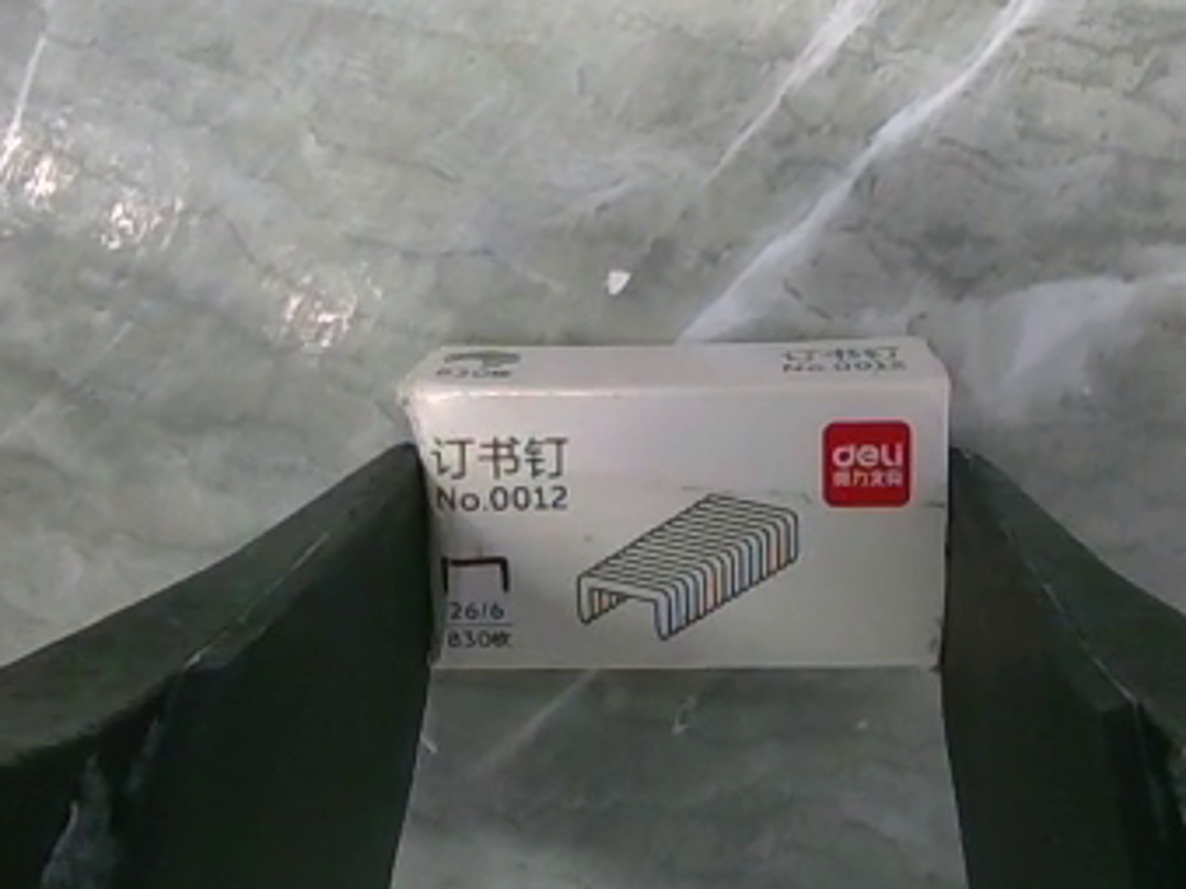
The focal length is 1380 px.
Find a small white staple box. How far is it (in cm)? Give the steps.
Location: (648, 509)
Edges: (675, 348), (675, 666)
Apparent size = 666 - 348 = 318 px
Physical size ≈ 3.3 cm
Depth = focal length · physical size / apparent size = 1380 · 3.3 / 318 = 14.3 cm
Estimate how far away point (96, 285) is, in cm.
15.0
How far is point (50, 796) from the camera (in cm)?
6.6
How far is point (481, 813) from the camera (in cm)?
15.9
